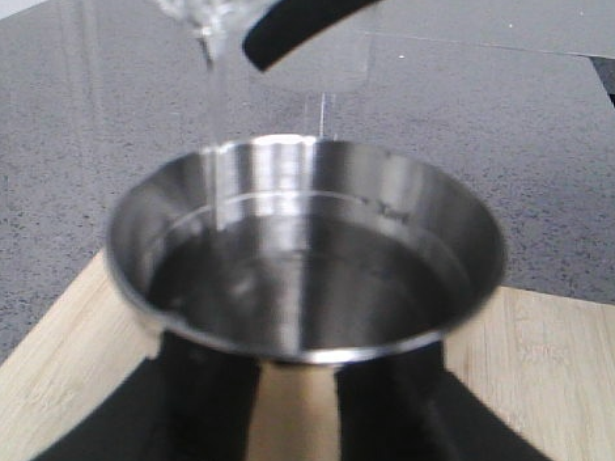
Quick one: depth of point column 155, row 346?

25.7 cm.

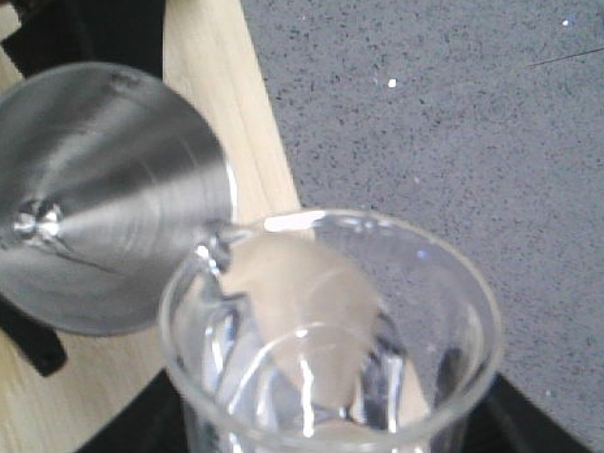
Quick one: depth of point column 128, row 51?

13.1 cm.

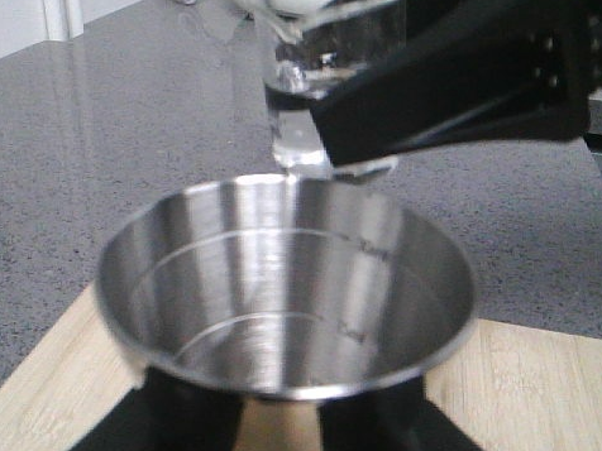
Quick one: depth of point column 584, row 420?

26.1 cm.

